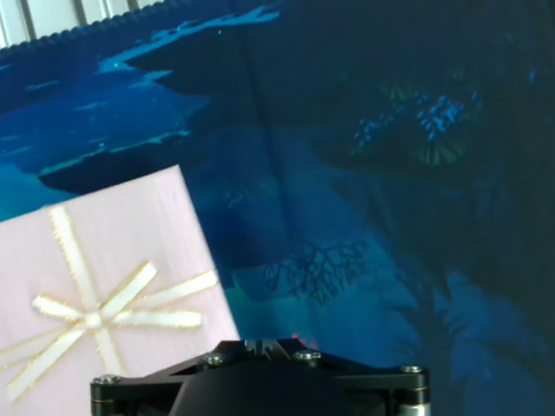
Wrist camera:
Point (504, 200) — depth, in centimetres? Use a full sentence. From the viewpoint of this photo, point (504, 200) is 37.9 cm away.
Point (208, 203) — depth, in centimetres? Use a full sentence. From the viewpoint of this photo, point (208, 203) is 38.3 cm away.
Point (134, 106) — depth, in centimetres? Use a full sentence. From the viewpoint of this photo, point (134, 106) is 38.3 cm away.
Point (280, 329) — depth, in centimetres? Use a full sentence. From the viewpoint of this photo, point (280, 329) is 38.2 cm away.
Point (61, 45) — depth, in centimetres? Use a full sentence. From the viewpoint of this photo, point (61, 45) is 38.4 cm away.
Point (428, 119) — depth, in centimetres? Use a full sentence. From the viewpoint of this photo, point (428, 119) is 38.0 cm away.
